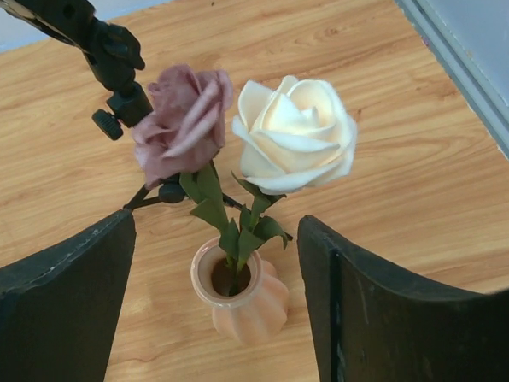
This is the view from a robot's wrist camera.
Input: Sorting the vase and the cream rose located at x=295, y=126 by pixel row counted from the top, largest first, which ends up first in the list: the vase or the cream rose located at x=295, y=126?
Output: the vase
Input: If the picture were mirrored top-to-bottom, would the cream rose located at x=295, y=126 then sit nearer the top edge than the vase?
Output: no
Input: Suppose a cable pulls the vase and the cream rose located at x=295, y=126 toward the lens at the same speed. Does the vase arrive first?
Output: no
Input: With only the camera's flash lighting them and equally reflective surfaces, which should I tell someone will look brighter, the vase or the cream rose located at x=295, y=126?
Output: the cream rose
